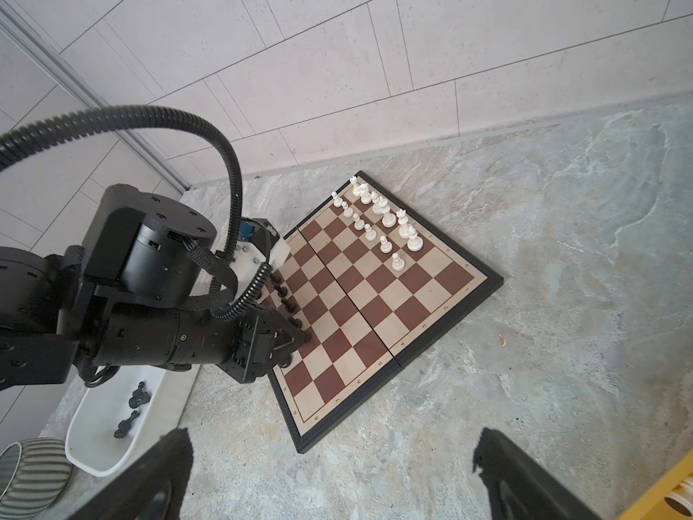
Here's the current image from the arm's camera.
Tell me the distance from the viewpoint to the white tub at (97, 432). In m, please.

0.415 metres

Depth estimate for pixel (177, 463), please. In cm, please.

7.7 centimetres

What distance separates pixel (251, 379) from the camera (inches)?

10.2 inches

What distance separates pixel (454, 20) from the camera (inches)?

15.9 inches

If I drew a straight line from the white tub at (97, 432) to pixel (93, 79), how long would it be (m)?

0.661 metres

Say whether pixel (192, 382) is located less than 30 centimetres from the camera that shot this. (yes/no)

no

